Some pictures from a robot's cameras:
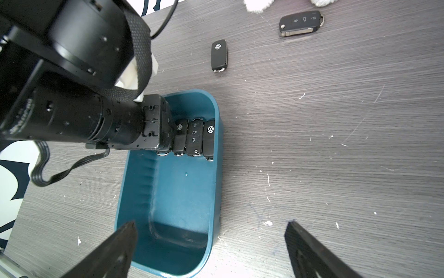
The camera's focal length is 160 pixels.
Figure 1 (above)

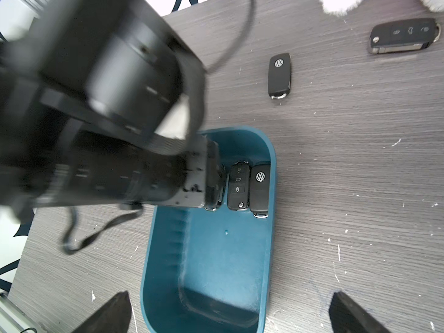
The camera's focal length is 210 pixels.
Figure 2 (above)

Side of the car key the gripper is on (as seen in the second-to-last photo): left
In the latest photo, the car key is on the right.
